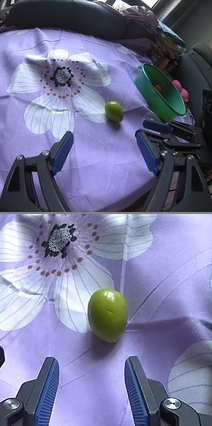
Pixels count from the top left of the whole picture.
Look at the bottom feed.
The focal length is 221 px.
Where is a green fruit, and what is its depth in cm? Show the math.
Pixel: (107, 314)
Opposite edges: (107, 288), (107, 342)
Size in the image = 342 − 288 = 54 px
True size ≈ 4.4 cm
Distance from the camera = focal length × true size ÷ size in the image = 221 × 4.4 ÷ 54 = 18.0 cm
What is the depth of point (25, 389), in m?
0.088
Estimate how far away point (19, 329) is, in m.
0.214
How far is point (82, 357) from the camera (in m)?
0.179
